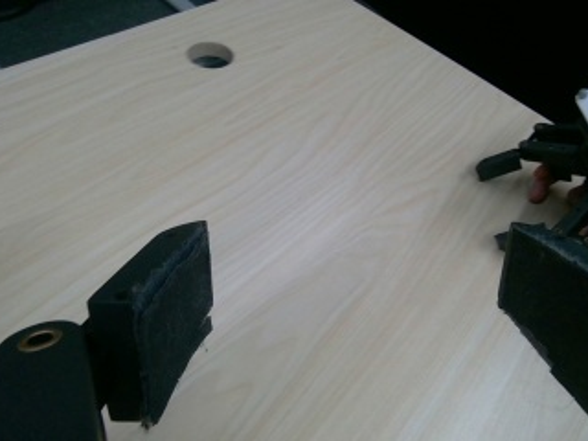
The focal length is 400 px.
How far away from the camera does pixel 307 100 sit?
1.374 ft

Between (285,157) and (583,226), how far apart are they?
0.255 meters

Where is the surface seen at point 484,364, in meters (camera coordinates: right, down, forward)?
(0.139, 0.105, 0.280)

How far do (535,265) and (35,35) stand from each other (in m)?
1.822

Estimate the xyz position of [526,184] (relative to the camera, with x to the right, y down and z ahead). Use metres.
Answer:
(0.242, -0.037, 0.398)

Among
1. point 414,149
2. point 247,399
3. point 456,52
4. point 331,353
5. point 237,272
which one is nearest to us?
point 247,399

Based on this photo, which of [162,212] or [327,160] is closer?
[162,212]

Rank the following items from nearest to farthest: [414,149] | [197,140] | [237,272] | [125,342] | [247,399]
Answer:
[125,342], [247,399], [237,272], [197,140], [414,149]

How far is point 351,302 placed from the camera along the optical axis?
29.5 centimetres

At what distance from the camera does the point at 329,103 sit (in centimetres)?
42.1

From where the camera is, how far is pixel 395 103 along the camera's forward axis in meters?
0.439

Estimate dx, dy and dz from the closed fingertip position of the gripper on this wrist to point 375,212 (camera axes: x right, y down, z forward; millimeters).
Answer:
(55, -15, 236)

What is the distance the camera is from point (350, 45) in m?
0.490

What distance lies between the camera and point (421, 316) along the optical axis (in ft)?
0.970

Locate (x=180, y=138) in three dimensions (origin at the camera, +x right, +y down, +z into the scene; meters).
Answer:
(-0.100, -0.073, 0.363)

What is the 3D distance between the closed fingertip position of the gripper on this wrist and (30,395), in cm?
8.0

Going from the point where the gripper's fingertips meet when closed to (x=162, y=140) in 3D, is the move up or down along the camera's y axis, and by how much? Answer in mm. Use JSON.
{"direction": "up", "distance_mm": 78}

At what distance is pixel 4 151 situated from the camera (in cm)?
32.9

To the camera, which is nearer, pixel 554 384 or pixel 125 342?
pixel 125 342

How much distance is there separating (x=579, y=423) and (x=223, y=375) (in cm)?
25.0

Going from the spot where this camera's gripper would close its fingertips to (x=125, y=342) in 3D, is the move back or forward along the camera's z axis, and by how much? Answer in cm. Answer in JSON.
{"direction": "back", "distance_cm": 4.6}

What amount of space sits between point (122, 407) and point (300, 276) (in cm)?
23.5

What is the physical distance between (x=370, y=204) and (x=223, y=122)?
15.9 cm

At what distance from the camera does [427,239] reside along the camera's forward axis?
338 mm

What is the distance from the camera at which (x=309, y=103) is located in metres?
0.416

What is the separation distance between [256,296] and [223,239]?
5.3cm

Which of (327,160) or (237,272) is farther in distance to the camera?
(327,160)
